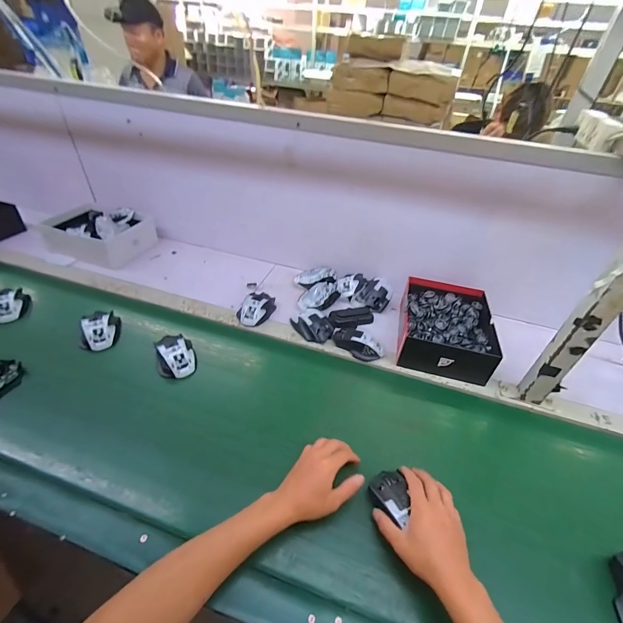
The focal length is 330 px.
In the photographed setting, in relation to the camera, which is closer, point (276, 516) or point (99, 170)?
point (276, 516)

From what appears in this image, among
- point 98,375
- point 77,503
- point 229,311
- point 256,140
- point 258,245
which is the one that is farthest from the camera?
point 258,245

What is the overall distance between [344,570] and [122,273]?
34.27 inches

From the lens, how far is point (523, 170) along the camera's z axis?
87.8cm

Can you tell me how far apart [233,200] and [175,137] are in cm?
23.6

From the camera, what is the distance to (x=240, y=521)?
0.416m

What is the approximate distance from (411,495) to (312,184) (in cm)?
95.2

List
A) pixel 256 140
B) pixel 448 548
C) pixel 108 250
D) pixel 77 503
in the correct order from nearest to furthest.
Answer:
pixel 448 548 → pixel 77 503 → pixel 108 250 → pixel 256 140

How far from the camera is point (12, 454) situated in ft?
1.577

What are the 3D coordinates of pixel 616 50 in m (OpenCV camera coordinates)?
(0.658, -0.563, 0.707)

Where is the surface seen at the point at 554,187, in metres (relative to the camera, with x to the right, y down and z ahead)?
(0.623, -0.319, 0.843)

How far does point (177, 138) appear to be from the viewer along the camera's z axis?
94.3 centimetres

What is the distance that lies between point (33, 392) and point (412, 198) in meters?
1.110

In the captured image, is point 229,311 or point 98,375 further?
point 229,311

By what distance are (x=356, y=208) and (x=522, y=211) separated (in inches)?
19.54

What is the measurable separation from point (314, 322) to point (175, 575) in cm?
49.6

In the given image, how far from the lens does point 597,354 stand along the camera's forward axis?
784mm

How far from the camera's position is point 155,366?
0.656m

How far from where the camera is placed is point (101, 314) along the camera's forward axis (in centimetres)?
71.3

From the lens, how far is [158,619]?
1.131 ft

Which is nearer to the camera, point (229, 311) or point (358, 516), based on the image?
point (358, 516)

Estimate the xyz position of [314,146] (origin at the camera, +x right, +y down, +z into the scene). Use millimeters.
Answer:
(10, -522, 1040)

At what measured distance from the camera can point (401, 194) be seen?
1094 mm
